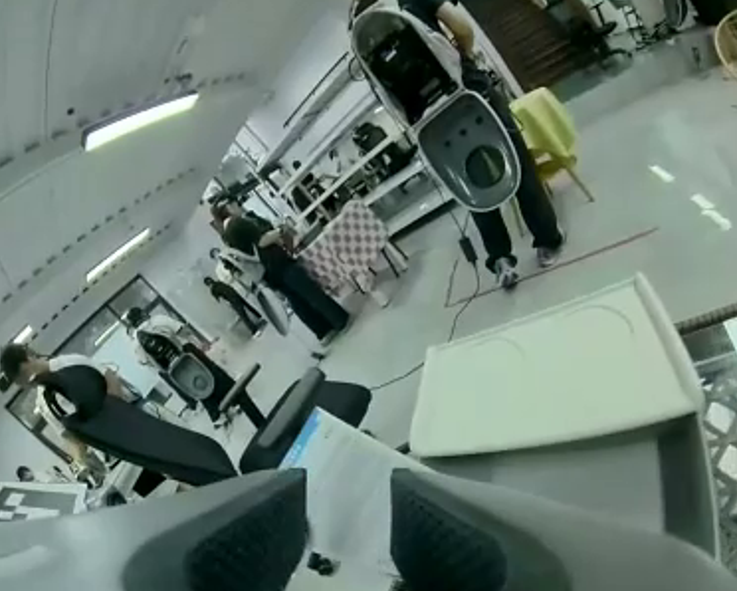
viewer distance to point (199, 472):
0.58 m
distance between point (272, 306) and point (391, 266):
1.12 m
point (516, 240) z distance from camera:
1.84 m
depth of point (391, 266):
2.74 m
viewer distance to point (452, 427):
0.26 m
